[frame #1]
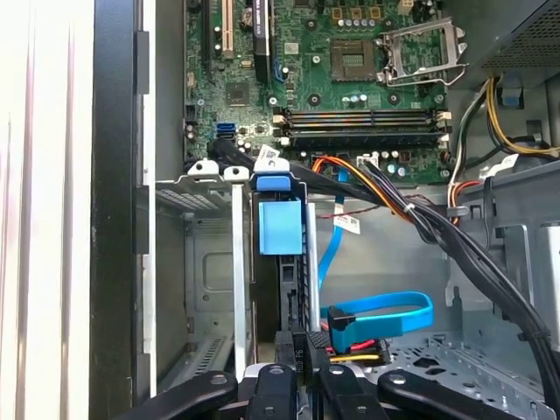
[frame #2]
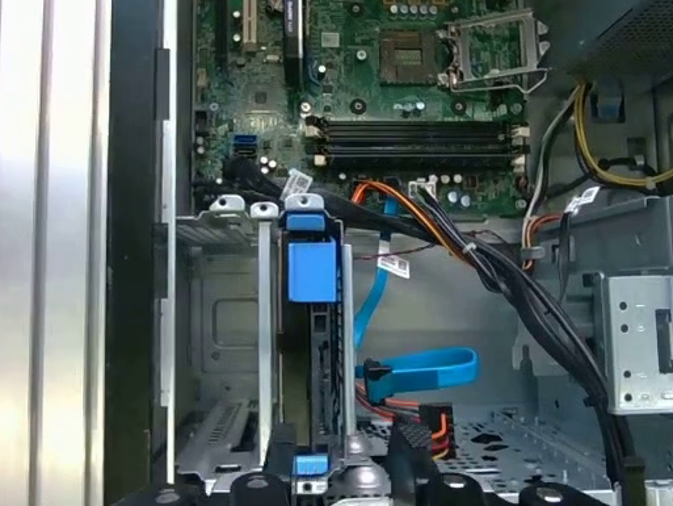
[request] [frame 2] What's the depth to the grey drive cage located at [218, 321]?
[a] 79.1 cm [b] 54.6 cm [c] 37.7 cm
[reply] [c] 37.7 cm
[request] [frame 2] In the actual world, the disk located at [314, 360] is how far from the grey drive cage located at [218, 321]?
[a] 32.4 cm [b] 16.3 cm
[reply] [b] 16.3 cm
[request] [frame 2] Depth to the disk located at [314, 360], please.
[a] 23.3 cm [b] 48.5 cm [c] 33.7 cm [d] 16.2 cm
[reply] [a] 23.3 cm
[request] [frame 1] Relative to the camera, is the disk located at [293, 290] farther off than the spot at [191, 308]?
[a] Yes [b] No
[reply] [b] No
